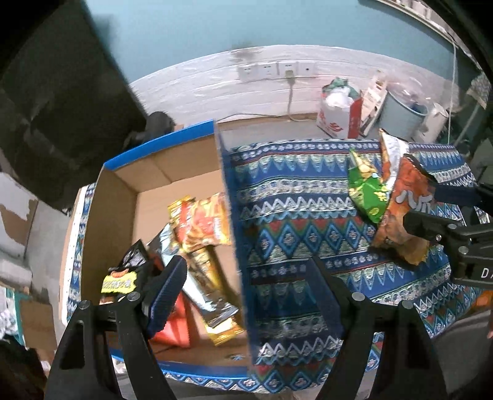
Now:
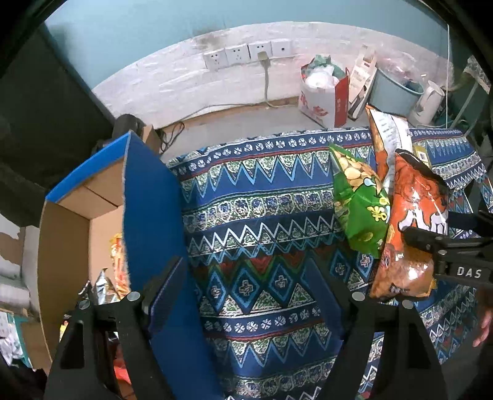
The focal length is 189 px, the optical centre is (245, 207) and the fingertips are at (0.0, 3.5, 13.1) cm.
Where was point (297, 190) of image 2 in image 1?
[322, 178]
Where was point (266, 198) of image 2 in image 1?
[302, 181]
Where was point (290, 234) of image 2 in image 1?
[318, 206]
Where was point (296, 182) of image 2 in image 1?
[322, 173]
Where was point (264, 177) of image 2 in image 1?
[300, 168]
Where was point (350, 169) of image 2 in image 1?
[363, 165]
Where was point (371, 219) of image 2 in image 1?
[376, 199]
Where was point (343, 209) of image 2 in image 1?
[357, 193]
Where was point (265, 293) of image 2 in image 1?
[302, 244]
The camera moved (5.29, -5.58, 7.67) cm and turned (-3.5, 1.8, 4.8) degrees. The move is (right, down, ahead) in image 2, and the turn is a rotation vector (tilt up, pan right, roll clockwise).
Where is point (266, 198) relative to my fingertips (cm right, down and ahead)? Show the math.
Same point in image 1: (302, 181)
Lens distortion: small
With the camera's turn undone = (302, 181) rotated by (3.5, -1.8, -4.8) degrees = (293, 165)
Disparity in y = 165 - 198 = -33 px
Pixels from centre = 165 - 207 = -42 px
Depth = (focal length * move down - pixels from centre * move ahead) / disparity = (189 * (-5.58) - (-42) * 7.67) / (-33) = (-1054.62 - (-322.14)) / (-33) = -732.48 / (-33) = 22.2 cm
Right of the camera ~ 2.6 cm
Down from the camera ~ -1.1 cm
From the fingertips = (right, down, depth) - fingertips = (2.6, -1.1, 22.2) - (0.0, 3.5, 13.1) = (2.6, -4.6, 9.1) cm
Between the fingers? no
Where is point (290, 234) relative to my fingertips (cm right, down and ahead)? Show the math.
Same point in image 1: (318, 206)
Lens distortion: small
With the camera's turn undone = (318, 206) rotated by (3.5, -1.8, -4.8) degrees = (311, 189)
Disparity in y = 189 - 234 = -45 px
Pixels from centre = 189 - 207 = -18 px
Depth = (focal length * move down - pixels from centre * move ahead) / disparity = (189 * (-5.58) - (-18) * 7.67) / (-45) = (-1054.62 - (-138.06)) / (-45) = -916.56 / (-45) = 20.4 cm
Right of the camera ~ 5.0 cm
Down from the camera ~ 3.0 cm
From the fingertips = (right, down, depth) - fingertips = (5.0, 3.0, 20.4) - (0.0, 3.5, 13.1) = (5.0, -0.5, 7.3) cm
Between the fingers? no
